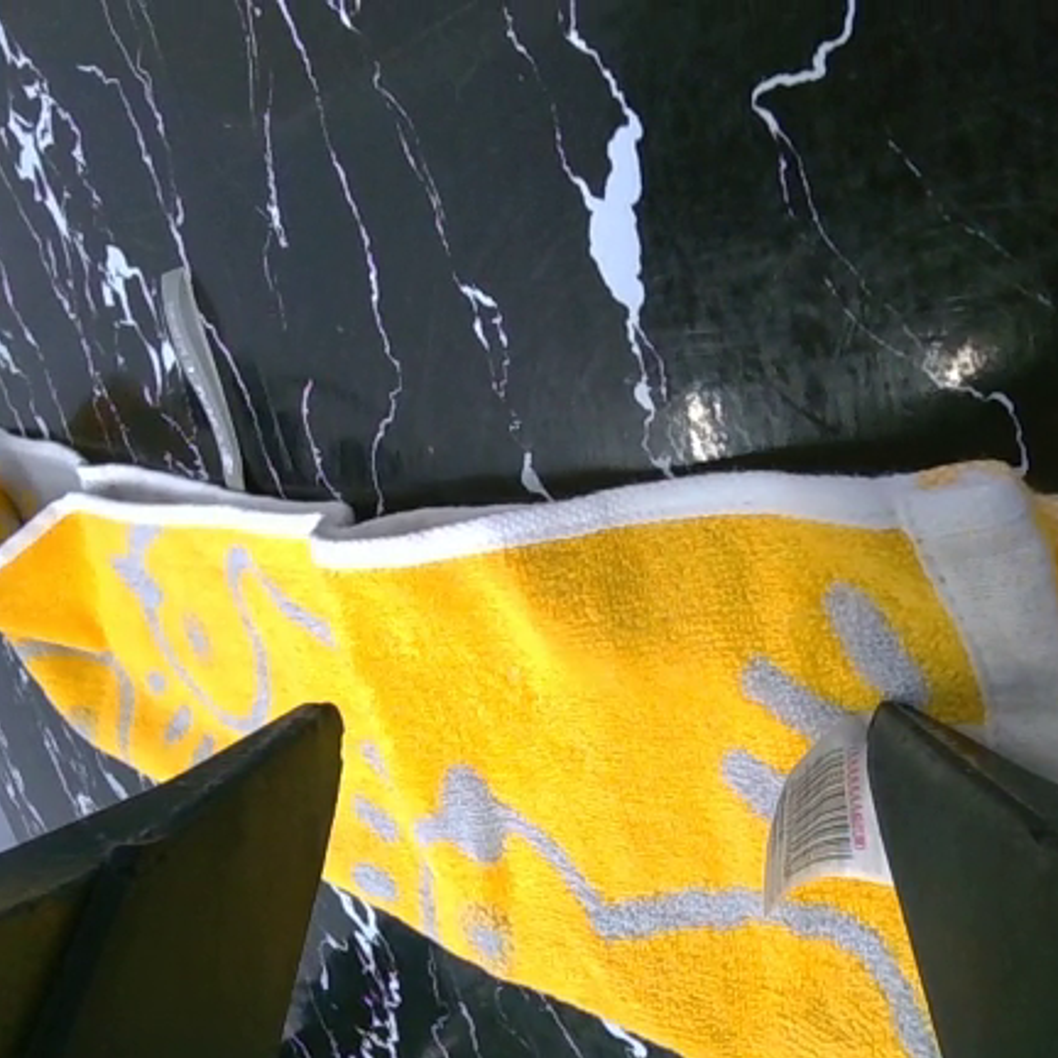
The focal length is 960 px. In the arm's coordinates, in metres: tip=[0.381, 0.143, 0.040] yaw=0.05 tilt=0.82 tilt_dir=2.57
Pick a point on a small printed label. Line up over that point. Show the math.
Small printed label: pixel (826, 819)
Going straight down, the gripper lands at: (685, 673)
Gap right in the image ≈ 0.030 m
Gap up in the image ≈ -0.015 m
Image right, in the arm's axes = (cos(yaw), sin(yaw)) = (cos(0.05), sin(0.05)) = (0.999, 0.050)
Image up, in the arm's axes = (-sin(yaw), cos(yaw)) = (-0.050, 0.999)
Move = gap right · image right + gap up · image up = 0.030 · (0.999, 0.050) + (-0.015) · (-0.050, 0.999) = (0.031, -0.013) m
Target = tip + move = (0.381, 0.143) + (0.031, -0.013) = (0.412, 0.130) m
Distance to move = √(0.031² + (-0.013)²) = 0.034 m
Lined up already (within 0.02 m)? 0.034 ≥ 0.02, so no
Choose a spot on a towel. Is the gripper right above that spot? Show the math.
Towel: pixel (581, 686)
Going straight down, the gripper lands at: (685, 673)
Gap right in the image ≈ -0.025 m
Gap up in the image ≈ -0.012 m
Image right, in the arm's axes = (cos(yaw), sin(yaw)) = (cos(0.05), sin(0.05)) = (0.999, 0.050)
Image up, in the arm's axes = (-sin(yaw), cos(yaw)) = (-0.050, 0.999)
Move = gap right · image right + gap up · image up = -0.025 · (0.999, 0.050) + (-0.012) · (-0.050, 0.999) = (-0.024, -0.013) m
Target = tip + move = (0.381, 0.143) + (-0.024, -0.013) = (0.357, 0.130) m
Distance to move = √((-0.024)² + (-0.013)²) = 0.027 m
Lined up (within 0.02 m)? 0.027 ≥ 0.02, so no
